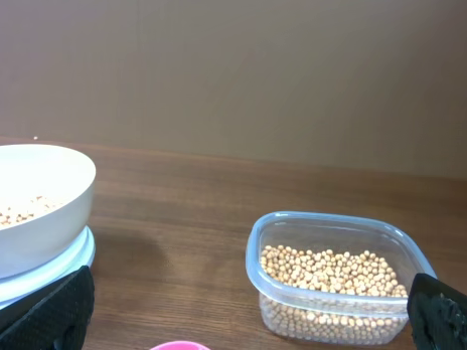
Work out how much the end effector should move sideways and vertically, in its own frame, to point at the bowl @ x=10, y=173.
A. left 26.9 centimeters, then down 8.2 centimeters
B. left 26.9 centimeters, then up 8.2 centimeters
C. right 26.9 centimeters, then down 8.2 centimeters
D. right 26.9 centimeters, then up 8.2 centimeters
A
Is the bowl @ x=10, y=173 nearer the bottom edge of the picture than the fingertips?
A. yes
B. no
B
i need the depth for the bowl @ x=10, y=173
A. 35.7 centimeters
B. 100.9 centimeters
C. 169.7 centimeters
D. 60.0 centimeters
A
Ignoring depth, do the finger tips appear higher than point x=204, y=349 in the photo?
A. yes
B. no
A
